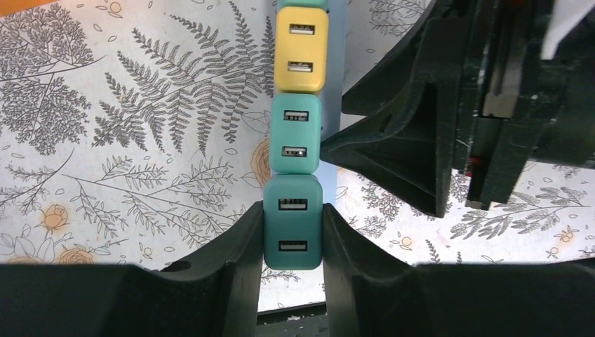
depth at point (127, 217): 22.7 centimeters
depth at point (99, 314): 3.1 centimeters
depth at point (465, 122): 8.8 centimeters
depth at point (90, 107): 21.8 centimeters
